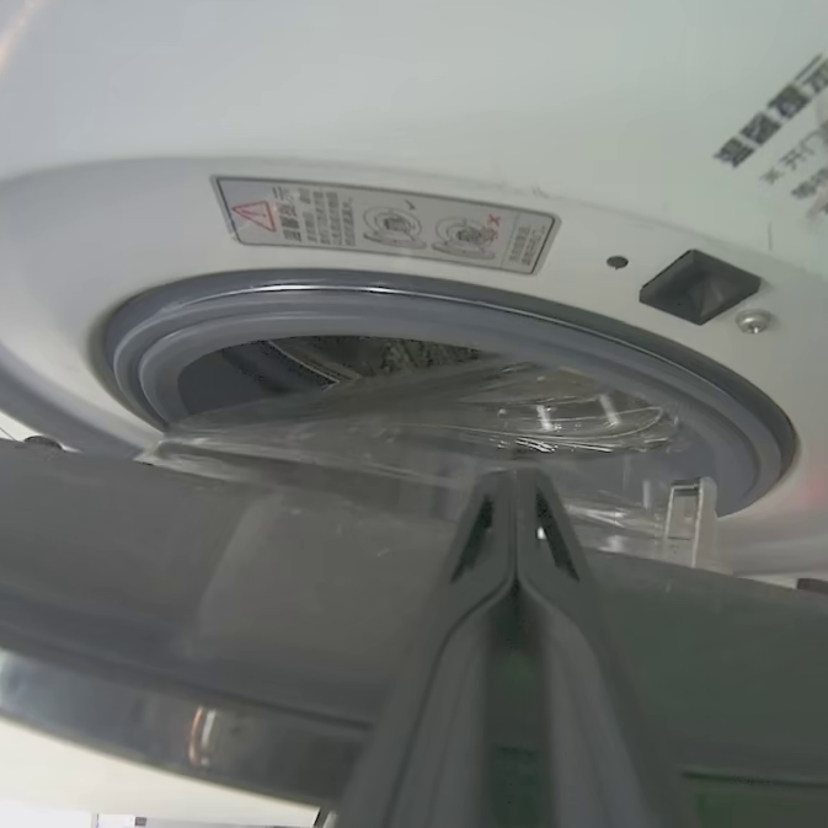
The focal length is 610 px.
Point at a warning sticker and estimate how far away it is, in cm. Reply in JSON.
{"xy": [384, 224], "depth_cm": 14.5}
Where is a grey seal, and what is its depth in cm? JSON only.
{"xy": [400, 310], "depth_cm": 17.8}
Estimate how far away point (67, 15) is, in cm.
8.0
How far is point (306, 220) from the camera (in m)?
0.148
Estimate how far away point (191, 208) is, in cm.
14.8
